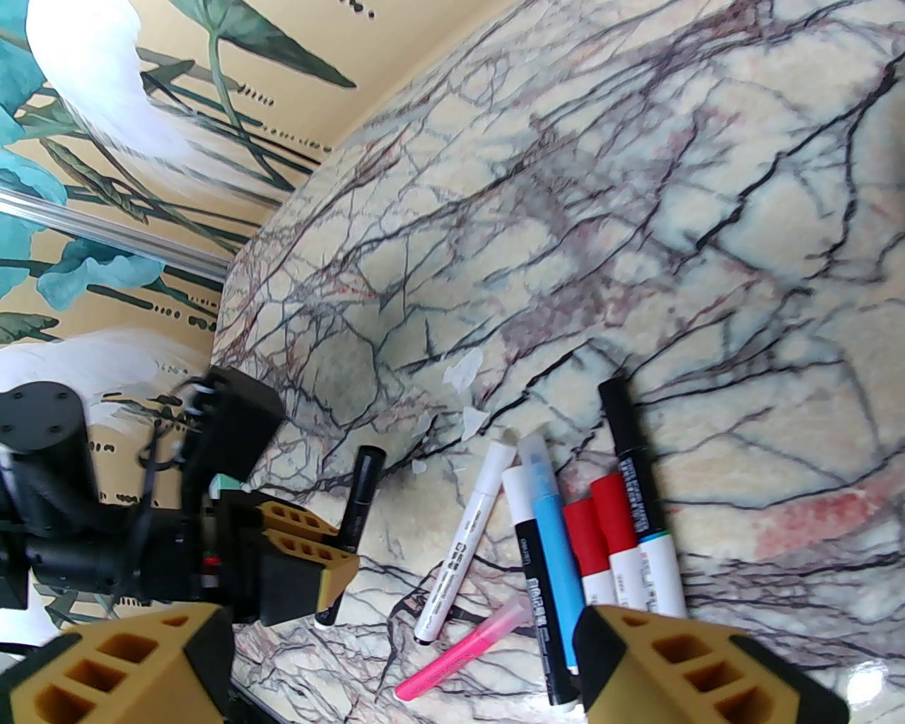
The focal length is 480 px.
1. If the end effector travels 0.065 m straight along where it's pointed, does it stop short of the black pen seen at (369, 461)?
yes
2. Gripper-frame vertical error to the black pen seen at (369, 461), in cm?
7.9 cm down
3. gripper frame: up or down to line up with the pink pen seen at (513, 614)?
down
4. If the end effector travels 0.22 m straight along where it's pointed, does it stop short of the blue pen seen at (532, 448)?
no
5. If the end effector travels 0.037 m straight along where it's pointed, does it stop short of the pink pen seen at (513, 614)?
yes
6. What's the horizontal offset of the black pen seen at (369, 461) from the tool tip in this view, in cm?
2.3 cm left
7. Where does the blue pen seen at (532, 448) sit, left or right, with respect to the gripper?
right
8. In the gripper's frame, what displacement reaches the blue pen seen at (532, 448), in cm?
6.4 cm right, 6.7 cm down, 14.1 cm forward
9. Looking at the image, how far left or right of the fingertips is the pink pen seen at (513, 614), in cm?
5.5 cm right
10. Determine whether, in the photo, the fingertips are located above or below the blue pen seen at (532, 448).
below
